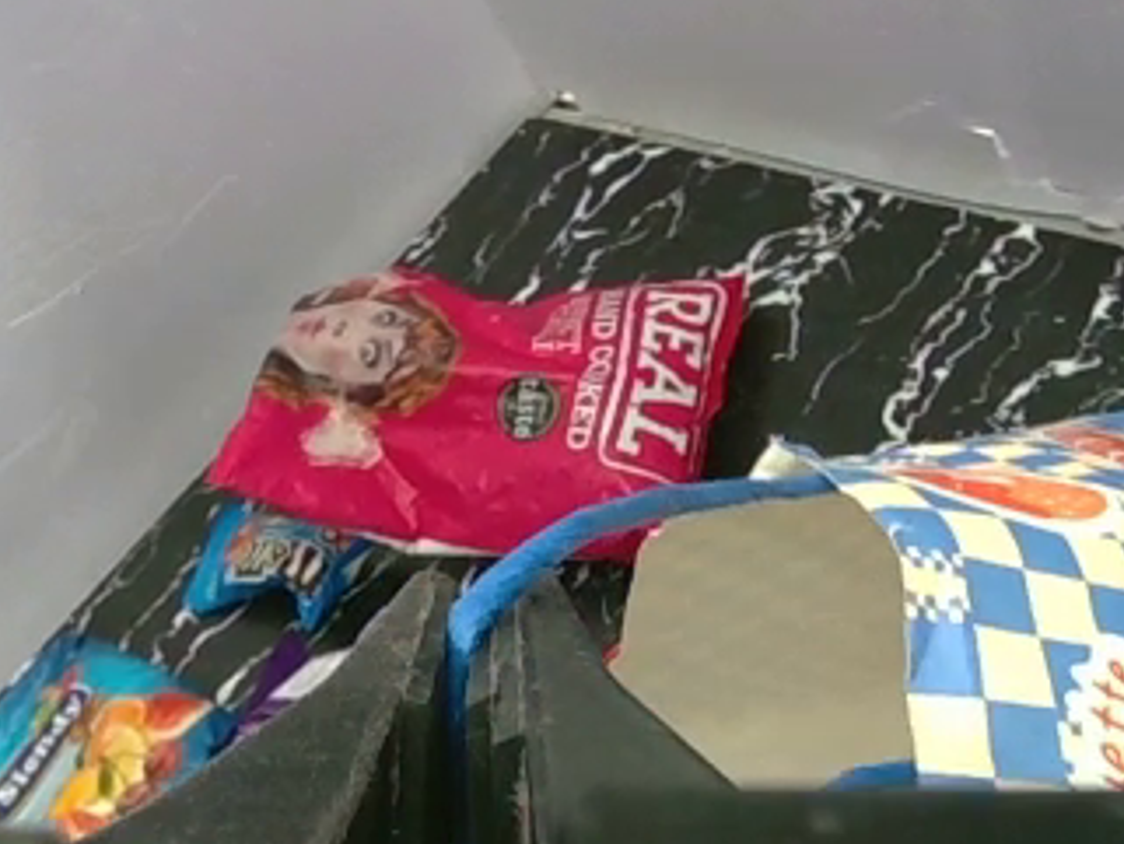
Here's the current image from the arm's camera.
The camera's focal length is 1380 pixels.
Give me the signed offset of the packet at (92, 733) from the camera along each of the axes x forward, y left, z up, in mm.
(671, 223, -143)

